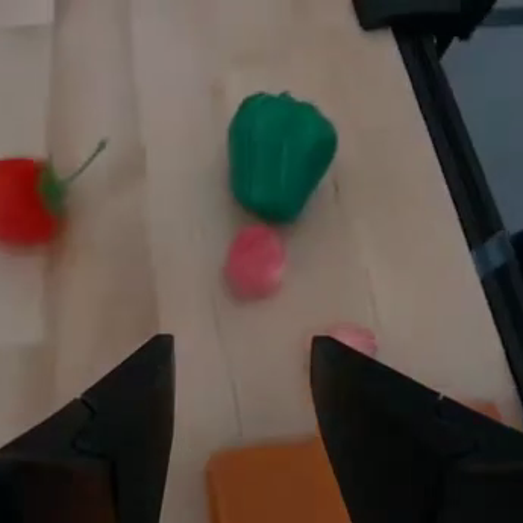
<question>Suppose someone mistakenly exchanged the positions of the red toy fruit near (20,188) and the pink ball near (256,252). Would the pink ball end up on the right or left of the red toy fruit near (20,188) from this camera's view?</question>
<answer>left</answer>
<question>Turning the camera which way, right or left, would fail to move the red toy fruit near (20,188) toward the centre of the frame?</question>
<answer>right</answer>
